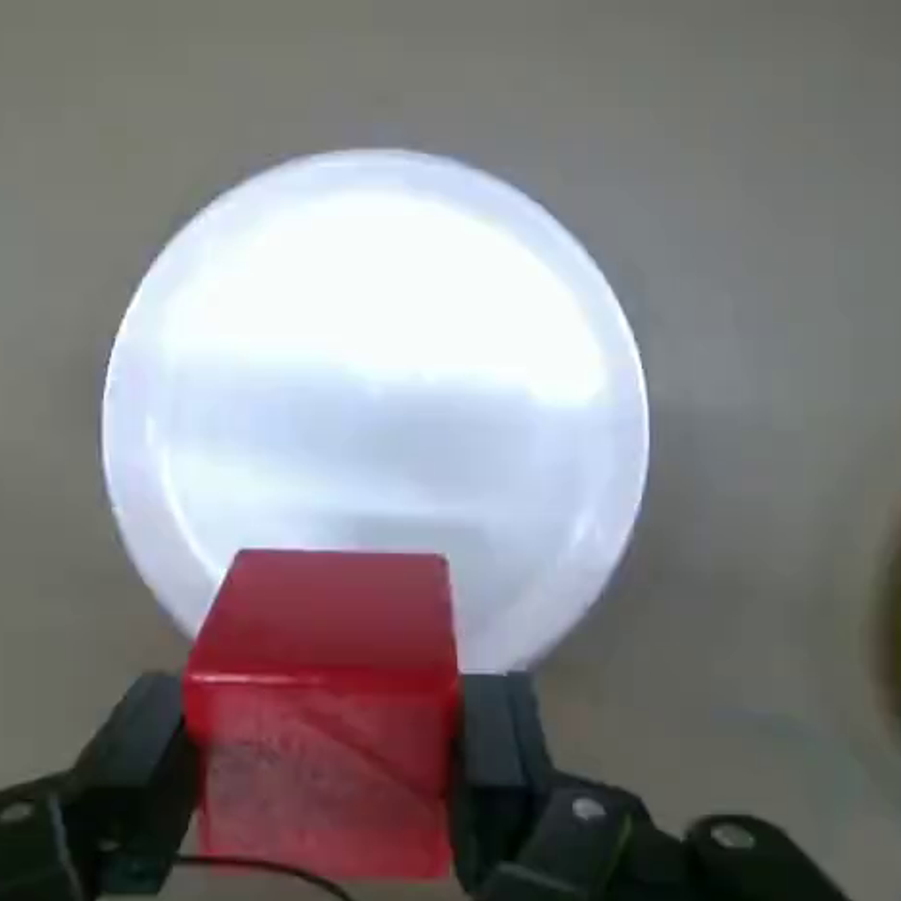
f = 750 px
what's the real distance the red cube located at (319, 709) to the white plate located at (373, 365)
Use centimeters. Around 15.5 centimeters
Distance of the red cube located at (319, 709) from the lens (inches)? Around 4.7 inches
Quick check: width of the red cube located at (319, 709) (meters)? Around 0.044 meters
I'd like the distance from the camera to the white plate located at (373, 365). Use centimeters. Around 25.5 centimeters
